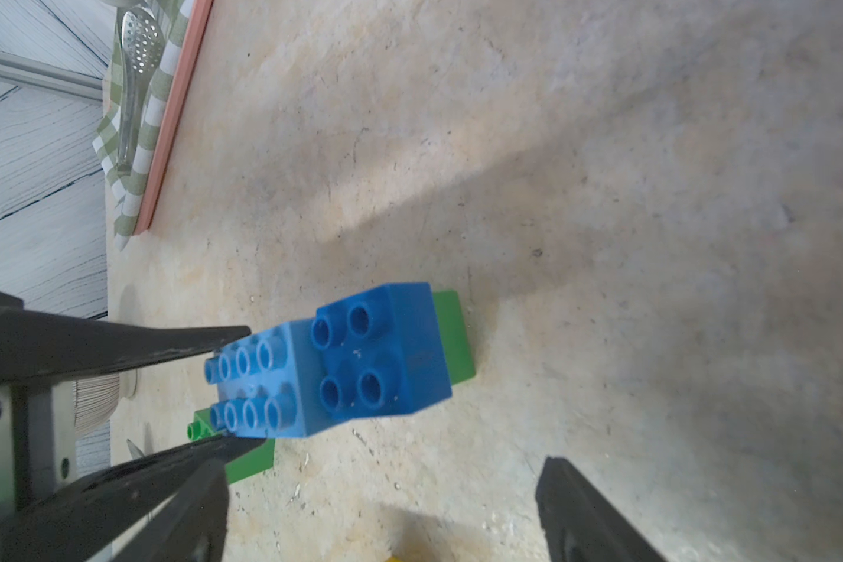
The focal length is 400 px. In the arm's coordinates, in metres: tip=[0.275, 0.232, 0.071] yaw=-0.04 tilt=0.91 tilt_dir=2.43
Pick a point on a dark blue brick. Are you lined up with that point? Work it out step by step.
Dark blue brick: pixel (380, 355)
Where the gripper would land if lowered vertically: (515, 404)
Gap right in the picture ≈ -0.012 m
Gap up in the picture ≈ 0.022 m
Picture right, in the arm's axes = (cos(yaw), sin(yaw)) = (cos(-0.04), sin(-0.04)) = (0.999, -0.040)
Picture up, in the arm's axes = (-sin(yaw), cos(yaw)) = (0.040, 0.999)
Move = gap right × picture right + gap up × picture up = -0.012 × (0.999, -0.040) + 0.022 × (0.040, 0.999) = (-0.011, 0.022) m
Goal = tip + move = (0.275, 0.232) + (-0.011, 0.022) = (0.264, 0.254) m
Length of the move = √((-0.011)² + 0.022²) = 0.025 m
Lined up (within 0.02 m)? 0.025 ≥ 0.02, so no
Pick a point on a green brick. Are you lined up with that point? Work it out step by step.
Green brick: pixel (454, 335)
Where the gripper would land if lowered vertically: (515, 404)
Gap right in the picture ≈ -0.020 m
Gap up in the picture ≈ 0.021 m
Picture right, in the arm's axes = (cos(yaw), sin(yaw)) = (cos(-0.04), sin(-0.04)) = (0.999, -0.040)
Picture up, in the arm's axes = (-sin(yaw), cos(yaw)) = (0.040, 0.999)
Move = gap right × picture right + gap up × picture up = -0.020 × (0.999, -0.040) + 0.021 × (0.040, 0.999) = (-0.019, 0.022) m
Goal = tip + move = (0.275, 0.232) + (-0.019, 0.022) = (0.256, 0.254) m
Length of the move = √((-0.019)² + 0.022²) = 0.029 m
Lined up (within 0.02 m)? 0.029 ≥ 0.02, so no
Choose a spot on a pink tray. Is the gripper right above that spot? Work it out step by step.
Pink tray: pixel (190, 49)
Where the gripper would land if lowered vertically: (515, 404)
Gap right in the picture ≈ -0.288 m
Gap up in the picture ≈ 0.214 m
Picture right, in the arm's axes = (cos(yaw), sin(yaw)) = (cos(-0.04), sin(-0.04)) = (0.999, -0.040)
Picture up, in the arm's axes = (-sin(yaw), cos(yaw)) = (0.040, 0.999)
Move = gap right × picture right + gap up × picture up = -0.288 × (0.999, -0.040) + 0.214 × (0.040, 0.999) = (-0.279, 0.225) m
Goal = tip + move = (0.275, 0.232) + (-0.279, 0.225) = (-0.004, 0.457) m
Length of the move = √((-0.279)² + 0.225²) = 0.358 m
Lined up (within 0.02 m)? 0.358 ≥ 0.02, so no
